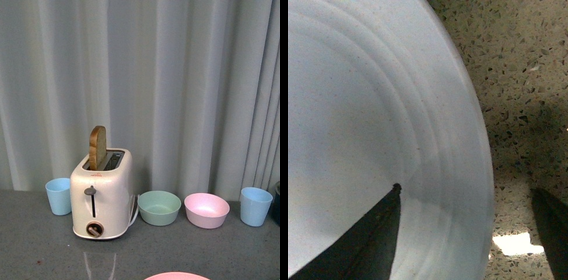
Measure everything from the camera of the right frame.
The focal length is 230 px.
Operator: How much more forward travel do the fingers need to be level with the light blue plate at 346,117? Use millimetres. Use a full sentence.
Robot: The light blue plate at 346,117 lies ahead of the gripper tips, along the gripper axis, by 26mm.
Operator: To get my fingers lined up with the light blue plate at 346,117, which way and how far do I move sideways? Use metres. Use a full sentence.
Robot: Taken left-right from the claw, the light blue plate at 346,117 is located 0.055m left.
